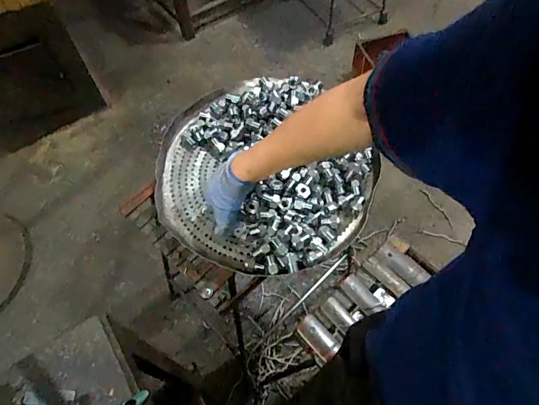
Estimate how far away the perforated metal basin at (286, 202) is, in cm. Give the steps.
Edges: (154, 176), (380, 176)
Physical size ≈ 38.8 cm
Size in pixels = 380 - 154 = 226 px
Focal length ≈ 380 px
Depth = focal length * physical size / size in pixels = 380 * 38.8 / 226 = 65.2 cm
